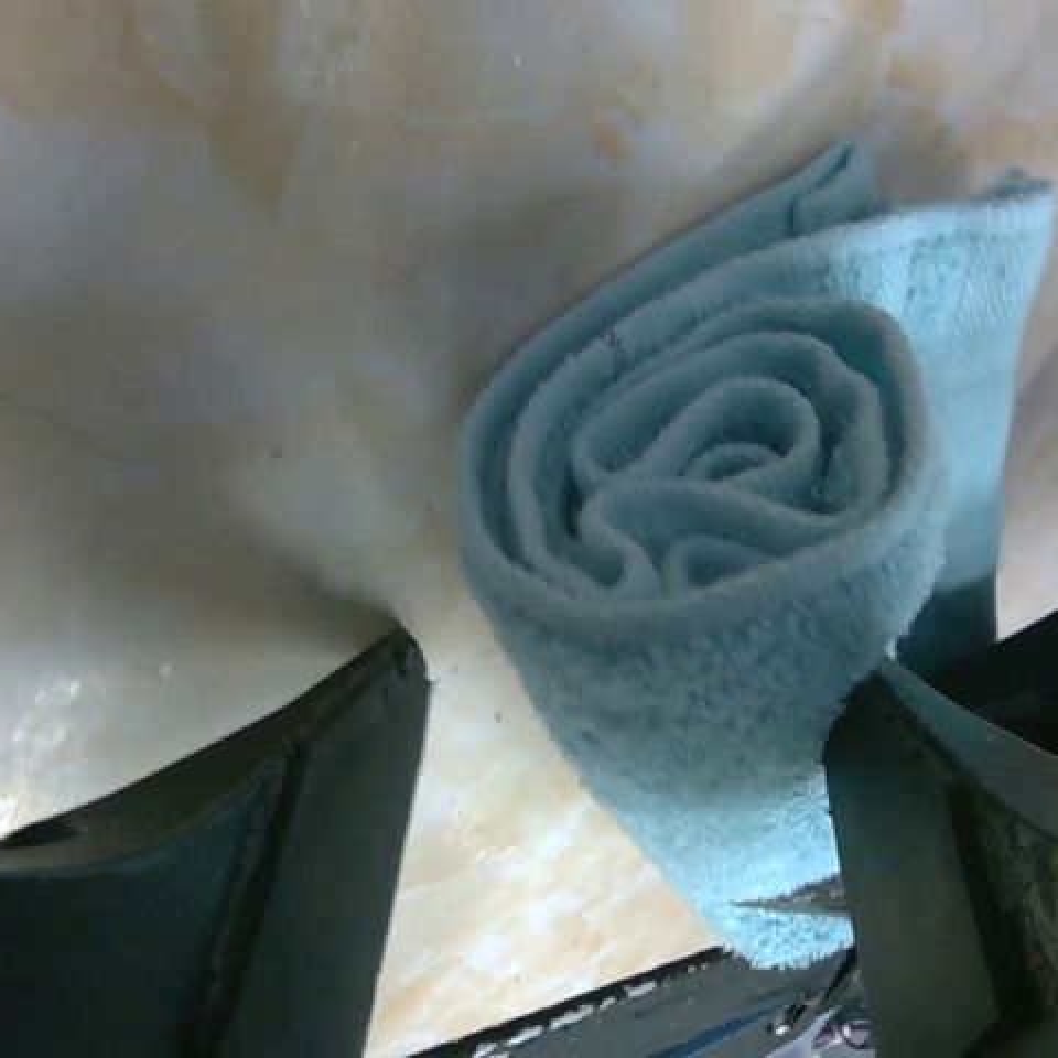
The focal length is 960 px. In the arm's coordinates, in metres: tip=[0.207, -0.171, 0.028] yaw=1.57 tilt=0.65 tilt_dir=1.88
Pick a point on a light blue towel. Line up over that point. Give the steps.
Light blue towel: at (739, 435)
Spot straight below the gripper: (615, 652)
Offset right in the picture ≈ 0.018 m
Offset up in the picture ≈ 0.036 m
Picture right, in the arm's axes = (cos(yaw), sin(yaw)) = (cos(1.57), sin(1.57)) = (0.001, 1.000)
Picture up, in the arm's axes = (-sin(yaw), cos(yaw)) = (-1.000, 0.001)
Move = offset right × picture right + offset up × picture up = 0.018 × (0.001, 1.000) + 0.036 × (-1.000, 0.001) = (-0.036, 0.018) m
New position = tip + move = (0.207, -0.171) + (-0.036, 0.018) = (0.171, -0.153) m
Length of the move = √((-0.036)² + 0.018²) = 0.040 m
Lined up before the move (within 0.02 m)? 0.040 ≥ 0.02, so no
